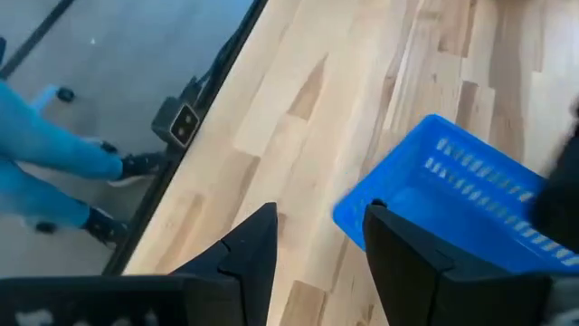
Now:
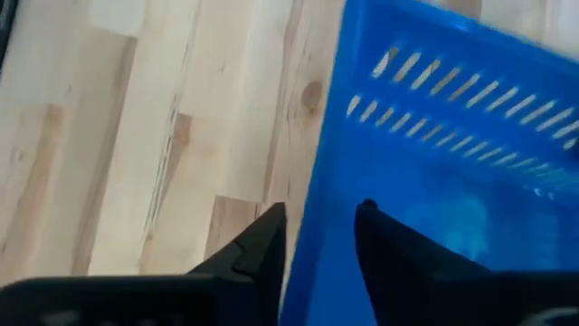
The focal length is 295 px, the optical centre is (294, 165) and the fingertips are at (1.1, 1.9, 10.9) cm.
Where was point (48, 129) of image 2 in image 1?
[191, 210]
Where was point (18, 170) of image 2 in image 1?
[167, 235]
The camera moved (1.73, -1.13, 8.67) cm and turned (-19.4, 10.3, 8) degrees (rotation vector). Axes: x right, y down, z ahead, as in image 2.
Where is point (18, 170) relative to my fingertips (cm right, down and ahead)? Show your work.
In image 1: (167, 235)
Lens distortion: small
Without the rotation = (167, 235) rotated by (19.4, -10.3, -8) degrees = (109, 158)
Disparity in x = 109 - 18 = 91 px
Pixels from centre = 109 - 294 = -185 px
Depth = (focal length * move right - pixels from centre * move ahead) / disparity = (295 * 1.73 - (-185) * 8.67) / 91 = (510.35 - (-1603.95)) / 91 = 2114.3 / 91 = 23.2 cm
Right of the camera ~ -22.0 cm
Down from the camera ~ 0.5 cm
From the fingertips = (right, down, depth) - fingertips = (-22.0, 0.5, 23.2) - (1.1, 1.9, 10.9) = (-23.1, -1.4, 12.3) cm
Is that point where the fingertips would close? no
